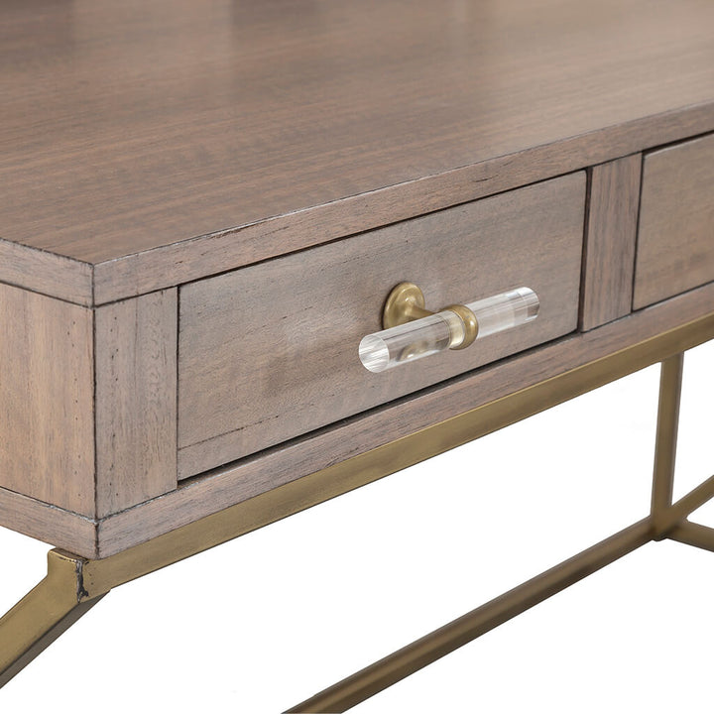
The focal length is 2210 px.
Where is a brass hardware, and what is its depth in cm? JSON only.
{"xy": [416, 308], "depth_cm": 95.0}
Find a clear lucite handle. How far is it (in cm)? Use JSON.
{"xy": [446, 329], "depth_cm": 93.7}
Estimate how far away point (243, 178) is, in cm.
92.6
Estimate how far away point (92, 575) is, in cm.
86.6
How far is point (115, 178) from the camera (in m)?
0.93
